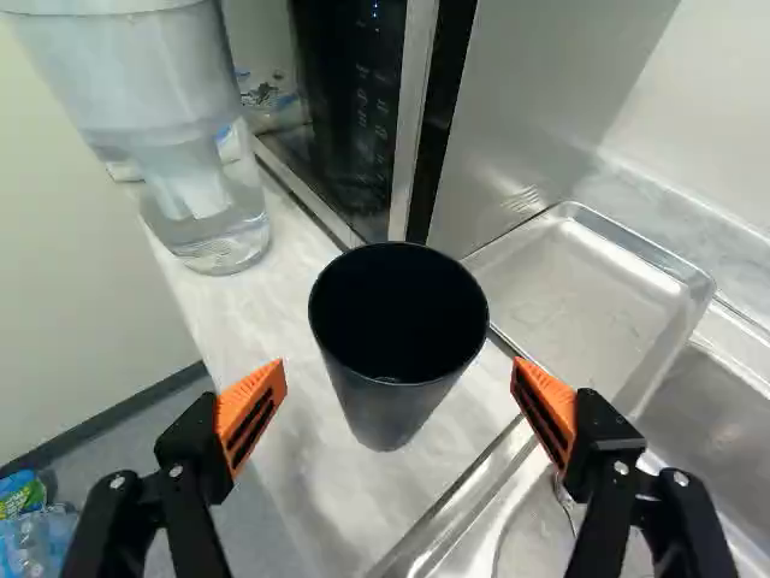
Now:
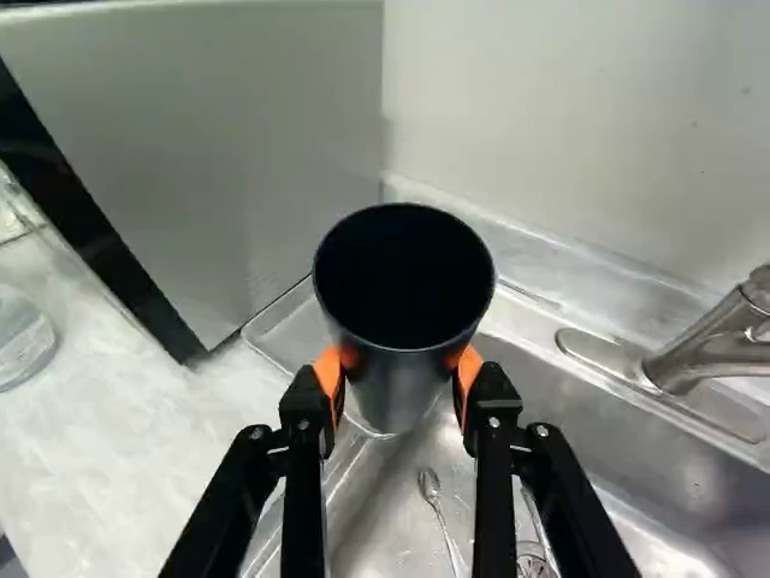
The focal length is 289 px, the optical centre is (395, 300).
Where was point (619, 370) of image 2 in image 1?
out of view
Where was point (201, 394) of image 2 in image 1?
hidden
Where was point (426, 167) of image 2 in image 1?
[653, 145]
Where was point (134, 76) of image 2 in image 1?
out of view
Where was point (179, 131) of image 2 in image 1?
[533, 37]
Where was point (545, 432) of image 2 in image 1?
on the gripper
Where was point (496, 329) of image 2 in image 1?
[708, 344]
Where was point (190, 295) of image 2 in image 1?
[439, 223]
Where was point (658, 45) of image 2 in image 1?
out of view
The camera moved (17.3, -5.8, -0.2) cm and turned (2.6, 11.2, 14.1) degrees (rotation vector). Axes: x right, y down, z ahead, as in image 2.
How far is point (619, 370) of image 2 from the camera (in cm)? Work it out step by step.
Same point in image 1: out of view, so can't triangulate
Depth ≈ 37.9 cm
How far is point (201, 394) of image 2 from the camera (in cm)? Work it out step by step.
Same point in image 1: hidden, so can't triangulate
Depth ≈ 33.1 cm
